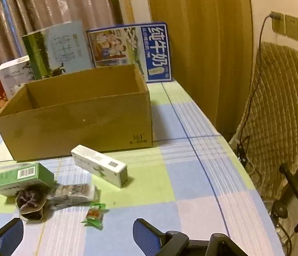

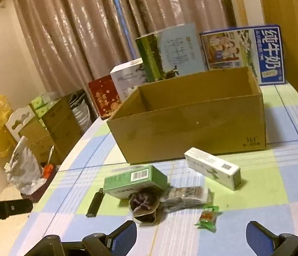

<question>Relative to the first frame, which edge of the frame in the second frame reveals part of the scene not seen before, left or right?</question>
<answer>left</answer>
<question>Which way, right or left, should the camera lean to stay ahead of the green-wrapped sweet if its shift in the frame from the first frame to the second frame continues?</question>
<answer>right</answer>
